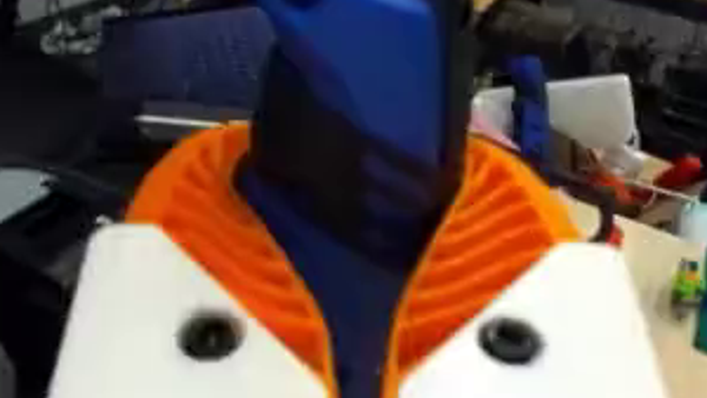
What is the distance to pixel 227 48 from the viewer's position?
1120mm

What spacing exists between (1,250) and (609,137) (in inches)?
34.62

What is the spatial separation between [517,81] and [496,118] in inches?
2.17

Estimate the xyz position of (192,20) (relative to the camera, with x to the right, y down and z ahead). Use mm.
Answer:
(-214, -238, 1122)

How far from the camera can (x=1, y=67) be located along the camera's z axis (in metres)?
1.848

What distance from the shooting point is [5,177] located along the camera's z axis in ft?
1.421

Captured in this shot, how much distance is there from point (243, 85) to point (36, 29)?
219.8cm

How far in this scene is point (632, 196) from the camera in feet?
3.380

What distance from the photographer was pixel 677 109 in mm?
2615

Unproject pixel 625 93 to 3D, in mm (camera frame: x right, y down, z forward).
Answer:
(345, -135, 1093)

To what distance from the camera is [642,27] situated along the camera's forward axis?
326.2 cm

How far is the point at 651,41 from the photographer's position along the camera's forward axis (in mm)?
2984

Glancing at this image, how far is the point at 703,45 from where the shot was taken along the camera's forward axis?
312.0cm

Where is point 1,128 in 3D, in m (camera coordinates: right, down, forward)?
(-0.684, -0.137, 1.653)

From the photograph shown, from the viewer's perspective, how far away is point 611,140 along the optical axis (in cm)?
111.6
